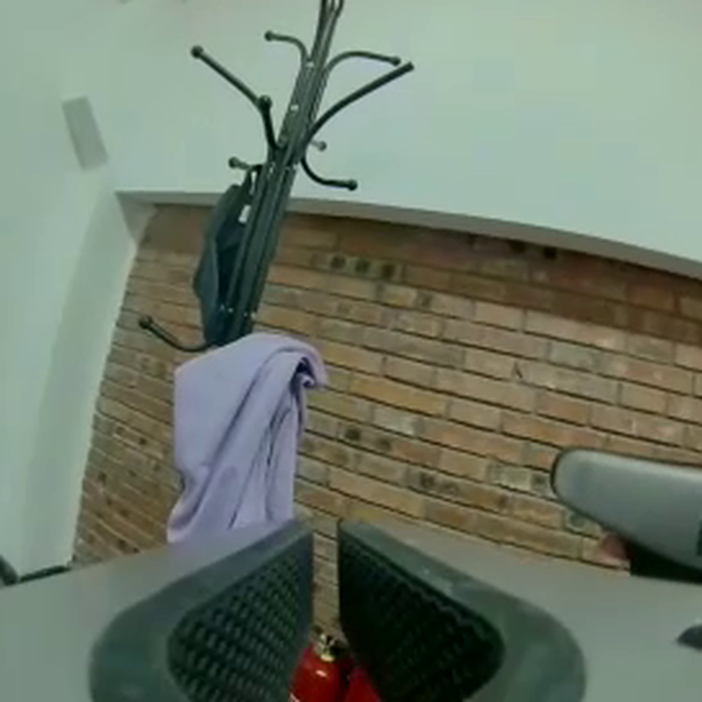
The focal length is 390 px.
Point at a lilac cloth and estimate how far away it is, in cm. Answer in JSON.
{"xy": [237, 402], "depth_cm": 46.8}
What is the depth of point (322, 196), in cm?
86.2
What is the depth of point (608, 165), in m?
0.658
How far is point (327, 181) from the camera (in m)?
0.615
